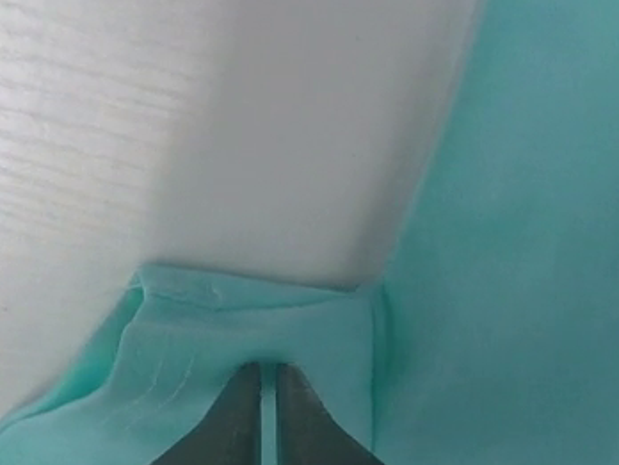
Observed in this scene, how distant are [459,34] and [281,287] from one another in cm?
6.9

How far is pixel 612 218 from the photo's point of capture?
16.8 centimetres

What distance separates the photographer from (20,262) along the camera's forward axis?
165 millimetres

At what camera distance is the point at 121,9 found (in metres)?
0.152

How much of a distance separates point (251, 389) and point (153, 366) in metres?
0.037

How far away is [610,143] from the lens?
16.2 cm

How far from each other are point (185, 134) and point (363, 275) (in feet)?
0.176

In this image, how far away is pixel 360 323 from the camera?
16.7cm

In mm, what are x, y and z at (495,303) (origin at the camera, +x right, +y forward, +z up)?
(45, 171, -18)

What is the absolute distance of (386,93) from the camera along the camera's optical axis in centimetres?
15.9

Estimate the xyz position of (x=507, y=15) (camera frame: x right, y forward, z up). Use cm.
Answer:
(4.2, 15.4, 4.6)

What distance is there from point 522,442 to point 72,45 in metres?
0.146

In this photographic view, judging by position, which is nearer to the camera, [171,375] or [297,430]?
[297,430]

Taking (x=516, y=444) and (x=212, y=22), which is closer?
(x=212, y=22)

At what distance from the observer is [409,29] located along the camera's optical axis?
156 mm

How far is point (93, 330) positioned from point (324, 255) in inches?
2.39

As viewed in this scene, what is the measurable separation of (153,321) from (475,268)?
0.254ft

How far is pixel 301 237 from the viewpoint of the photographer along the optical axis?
0.547 ft

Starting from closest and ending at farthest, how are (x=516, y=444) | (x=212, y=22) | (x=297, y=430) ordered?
(x=297, y=430)
(x=212, y=22)
(x=516, y=444)

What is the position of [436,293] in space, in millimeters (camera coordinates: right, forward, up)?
(31, 170, -15)

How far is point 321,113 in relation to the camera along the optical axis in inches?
6.29

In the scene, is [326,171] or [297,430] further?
[326,171]

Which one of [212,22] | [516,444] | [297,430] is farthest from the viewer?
[516,444]
